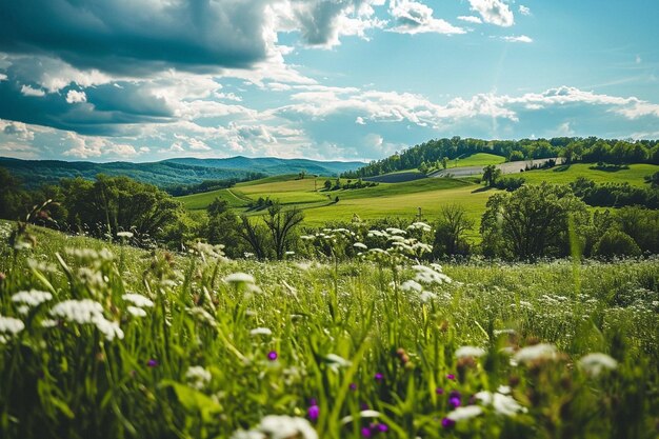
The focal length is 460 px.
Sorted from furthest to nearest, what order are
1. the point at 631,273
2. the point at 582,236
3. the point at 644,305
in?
the point at 582,236 > the point at 631,273 > the point at 644,305

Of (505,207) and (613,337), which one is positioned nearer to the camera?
(613,337)

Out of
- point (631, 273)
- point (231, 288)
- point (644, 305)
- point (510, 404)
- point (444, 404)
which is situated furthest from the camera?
point (631, 273)

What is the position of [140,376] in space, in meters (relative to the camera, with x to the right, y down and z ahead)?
(-0.94, 0.78, 2.31)

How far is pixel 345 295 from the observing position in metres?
8.92

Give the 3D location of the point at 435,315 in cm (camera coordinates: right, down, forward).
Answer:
(70, 63, 307)

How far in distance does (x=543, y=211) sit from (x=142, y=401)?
77135 millimetres

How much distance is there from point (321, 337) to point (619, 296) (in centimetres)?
1608

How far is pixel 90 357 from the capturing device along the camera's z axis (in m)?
2.28

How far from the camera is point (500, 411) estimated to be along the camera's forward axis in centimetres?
169

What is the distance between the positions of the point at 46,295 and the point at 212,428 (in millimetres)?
1024

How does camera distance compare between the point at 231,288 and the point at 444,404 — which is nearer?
the point at 444,404

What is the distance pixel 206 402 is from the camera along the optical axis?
160 cm

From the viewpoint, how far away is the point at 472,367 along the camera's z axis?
2393 mm

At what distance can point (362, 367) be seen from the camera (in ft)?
7.97

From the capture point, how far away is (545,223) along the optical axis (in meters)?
71.6

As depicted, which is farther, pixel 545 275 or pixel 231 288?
pixel 545 275

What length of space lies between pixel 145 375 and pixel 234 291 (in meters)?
2.96

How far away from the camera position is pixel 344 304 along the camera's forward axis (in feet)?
24.1

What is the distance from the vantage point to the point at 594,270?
24.6m

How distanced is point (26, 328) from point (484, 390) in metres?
2.23

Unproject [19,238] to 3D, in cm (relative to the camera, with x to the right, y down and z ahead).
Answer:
(-197, 12, 296)

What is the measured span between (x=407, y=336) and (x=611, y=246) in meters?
77.8
